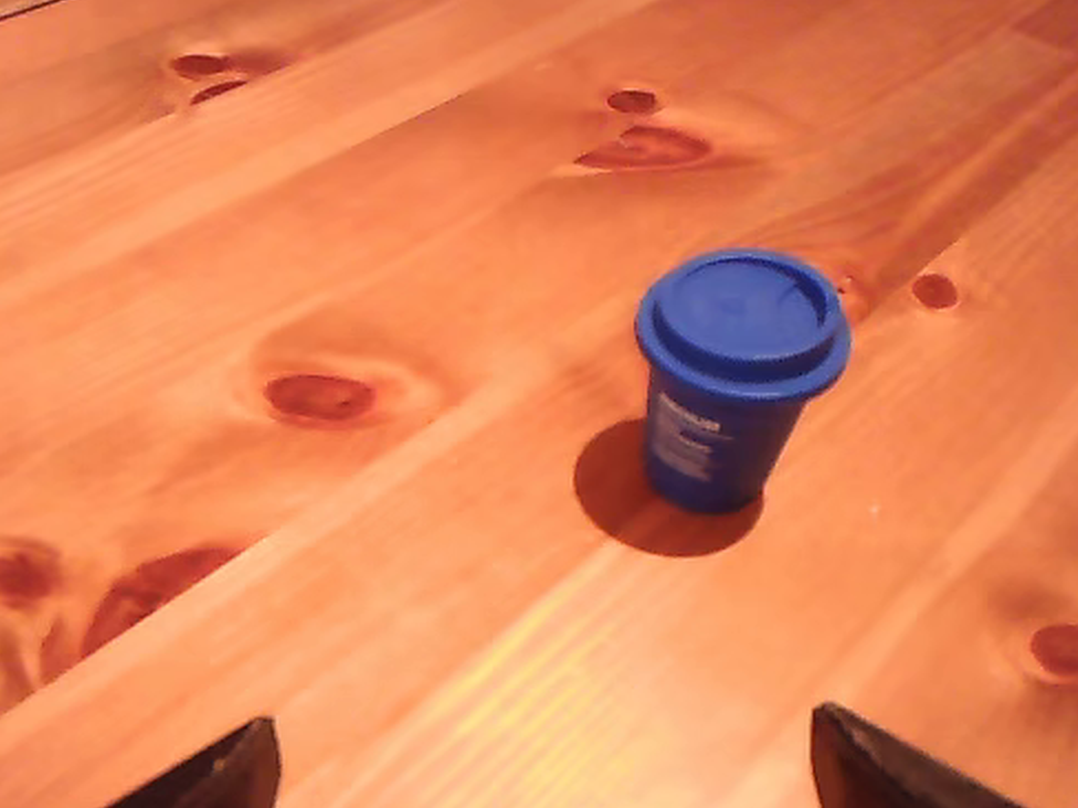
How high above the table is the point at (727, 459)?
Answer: Its height is 0.7 inches.
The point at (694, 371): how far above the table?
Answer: It's 1.4 inches up.
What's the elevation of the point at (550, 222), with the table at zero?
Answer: Its height is 0.0 inches.
